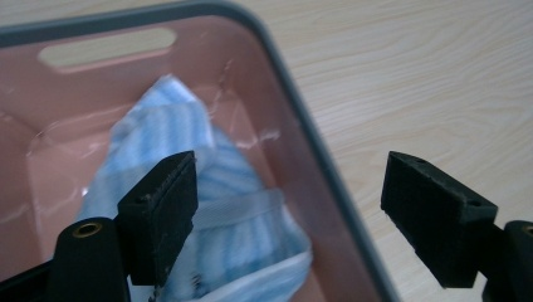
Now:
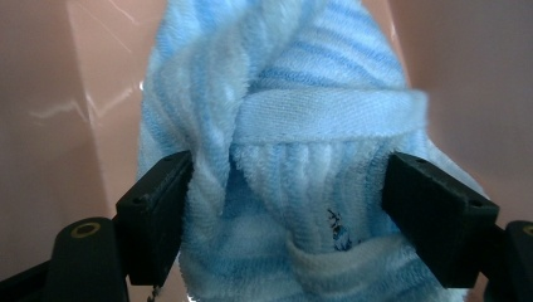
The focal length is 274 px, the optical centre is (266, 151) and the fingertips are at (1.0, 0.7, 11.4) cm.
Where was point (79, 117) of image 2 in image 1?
[28, 220]
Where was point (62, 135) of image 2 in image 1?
[12, 236]
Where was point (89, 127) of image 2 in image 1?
[35, 227]
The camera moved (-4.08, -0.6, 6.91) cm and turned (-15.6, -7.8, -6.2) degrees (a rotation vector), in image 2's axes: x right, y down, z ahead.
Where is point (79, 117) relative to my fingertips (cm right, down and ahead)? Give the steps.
Match in image 1: (28, 220)
Lens distortion: small, but there's too little parallax to triangulate reliably
Estimated depth: about 13.8 cm
Right of the camera = (x - centre x) * depth / focal length = (79 - 266) * 13.8 / 274 = -9.4 cm
Down from the camera = (y - centre y) * depth / focal length = (117 - 151) * 13.8 / 274 = -1.7 cm
From the fingertips = (right, down, depth) - fingertips = (-9.4, -1.7, 13.8) - (1.0, 0.7, 11.4) = (-10.4, -2.4, 2.4) cm
Between the fingers? no
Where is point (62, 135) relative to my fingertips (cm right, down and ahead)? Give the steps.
Match in image 1: (12, 236)
Lens distortion: small
Without the rotation = (12, 236) rotated by (15.6, 7.8, 6.2) degrees = (77, 132)
Disparity in x = 77 - 62 = 15 px
Pixels from centre = 77 - 266 = -189 px
Depth = (focal length * move right - pixels from centre * move ahead) / disparity = (274 * (-4.08) - (-189) * 6.91) / 15 = (-1117.92 - (-1305.99)) / 15 = 188.07 / 15 = 12.5 cm
Right of the camera: about -9.4 cm
Down from the camera: about -0.8 cm
From the fingertips = (right, down, depth) - fingertips = (-9.4, -0.8, 12.5) - (1.0, 0.7, 11.4) = (-10.4, -1.5, 1.1) cm
Between the fingers? no
